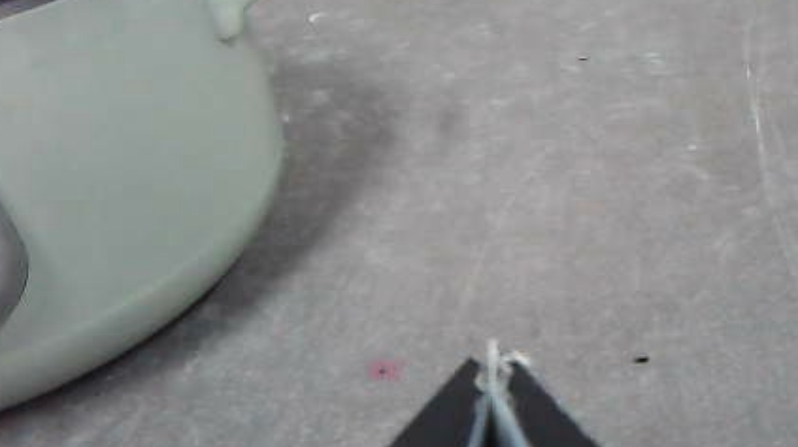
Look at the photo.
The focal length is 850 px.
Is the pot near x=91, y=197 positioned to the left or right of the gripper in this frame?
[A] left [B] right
A
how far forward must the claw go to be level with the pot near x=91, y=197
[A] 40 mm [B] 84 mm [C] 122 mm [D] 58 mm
C
